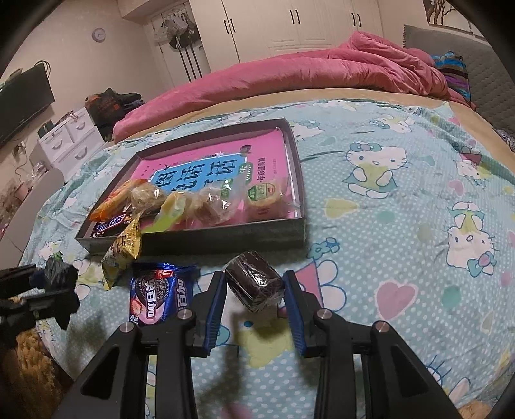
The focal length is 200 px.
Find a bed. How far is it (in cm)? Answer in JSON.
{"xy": [402, 200], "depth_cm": 16.6}
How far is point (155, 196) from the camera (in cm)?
21.8
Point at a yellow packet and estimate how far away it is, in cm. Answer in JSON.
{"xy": [124, 248], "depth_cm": 13.9}
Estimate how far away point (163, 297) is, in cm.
13.7
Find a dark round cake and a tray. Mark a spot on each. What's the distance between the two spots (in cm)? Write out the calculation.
Dark round cake: at (254, 284), depth ≈ 10.5 cm
Tray: at (257, 234), depth ≈ 15.8 cm
Difference in the image plane ≈ 2.5 cm
Depth difference = 15.8 − 10.5 = 5.3 cm
Straight-line distance = √(difference in the image plane² + depth difference²) = √(2.5² + 5.3²) = 5.9 cm
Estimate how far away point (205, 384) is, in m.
0.105
